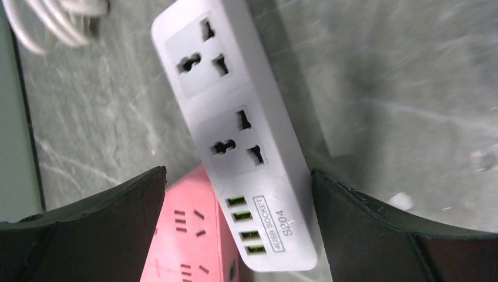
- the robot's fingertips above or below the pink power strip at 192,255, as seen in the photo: Above.
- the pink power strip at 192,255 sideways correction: Left 29 mm.
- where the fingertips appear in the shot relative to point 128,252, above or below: Above.
